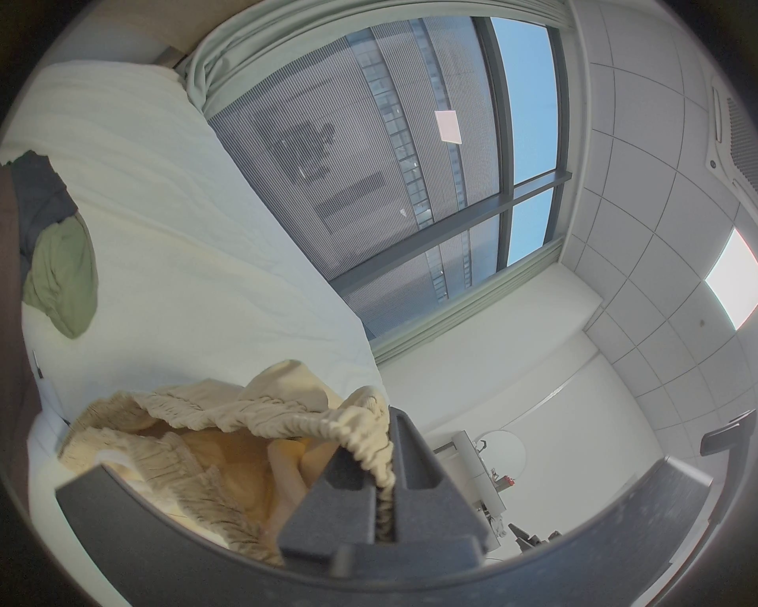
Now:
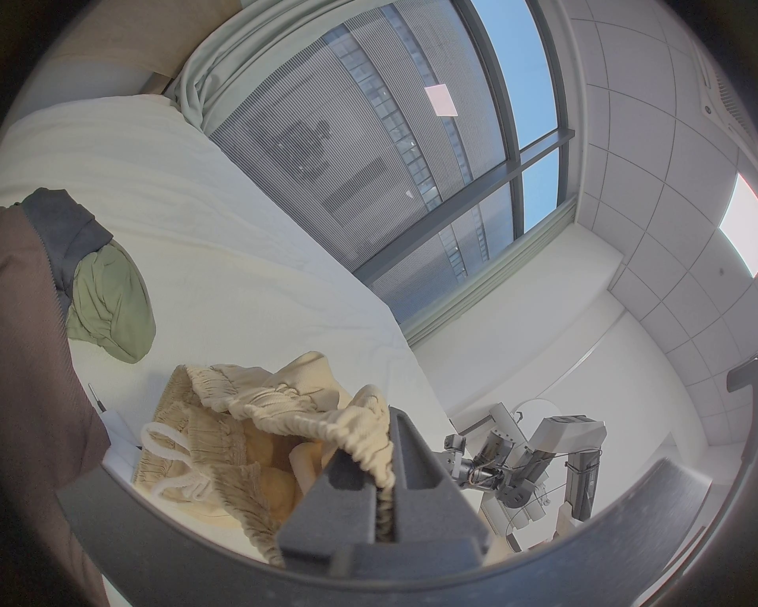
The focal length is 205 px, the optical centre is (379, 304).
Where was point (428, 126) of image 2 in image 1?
[432, 149]
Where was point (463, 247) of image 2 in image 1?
[447, 271]
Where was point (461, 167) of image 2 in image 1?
[458, 194]
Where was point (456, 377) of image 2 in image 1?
[422, 400]
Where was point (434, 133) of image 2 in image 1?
[437, 157]
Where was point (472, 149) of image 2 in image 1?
[470, 177]
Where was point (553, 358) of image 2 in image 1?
[521, 393]
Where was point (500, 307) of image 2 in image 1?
[475, 336]
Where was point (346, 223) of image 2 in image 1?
[332, 230]
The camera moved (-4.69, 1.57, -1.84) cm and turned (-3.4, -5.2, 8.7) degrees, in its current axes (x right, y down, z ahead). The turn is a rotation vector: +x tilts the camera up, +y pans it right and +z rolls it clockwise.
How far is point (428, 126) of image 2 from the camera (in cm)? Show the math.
Same point in image 1: (432, 149)
Lens distortion: too large to triangulate
Estimated depth ≈ 98.6 cm
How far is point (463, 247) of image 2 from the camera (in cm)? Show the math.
Same point in image 1: (447, 271)
Lens distortion: small
With the camera's turn undone = (447, 271) rotated by (3.4, 5.2, -8.7) degrees = (462, 245)
Disparity in y = 245 - 247 = -2 px, too small to triangulate
Estimated depth ≈ 169.5 cm
